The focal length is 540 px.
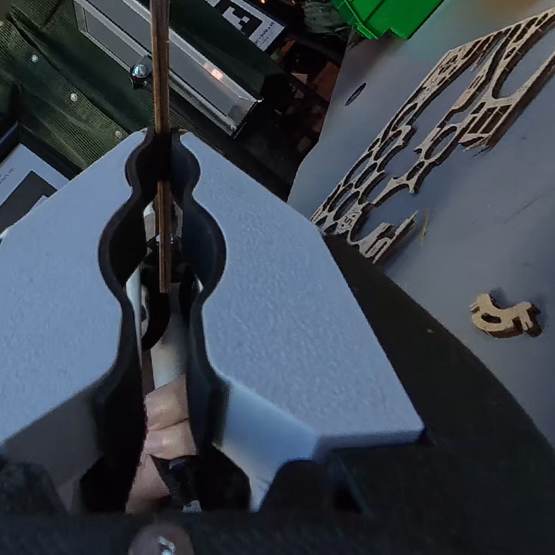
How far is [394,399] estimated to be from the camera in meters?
0.077

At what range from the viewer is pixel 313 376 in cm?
7.7

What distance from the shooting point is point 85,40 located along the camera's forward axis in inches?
30.15

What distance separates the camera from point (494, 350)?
6.95 inches

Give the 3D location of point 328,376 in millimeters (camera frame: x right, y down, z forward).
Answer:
(6, 12, 77)

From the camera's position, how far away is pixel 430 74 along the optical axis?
0.396 metres

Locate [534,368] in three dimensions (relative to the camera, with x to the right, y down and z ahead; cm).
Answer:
(6.3, 2.0, 16.0)

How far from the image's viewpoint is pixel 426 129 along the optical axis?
1.122ft

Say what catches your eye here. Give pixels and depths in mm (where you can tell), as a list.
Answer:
- plywood sheet (456, 114)
- green jacket (42, 23): 734 mm

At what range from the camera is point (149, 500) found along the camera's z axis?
0.917 feet

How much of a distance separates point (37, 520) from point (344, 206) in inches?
13.18

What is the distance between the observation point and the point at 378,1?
0.588 meters
